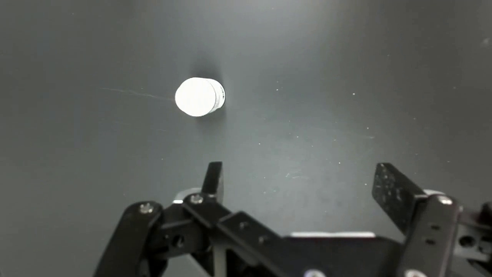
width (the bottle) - 5.8 cm
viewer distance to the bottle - 40.8 cm
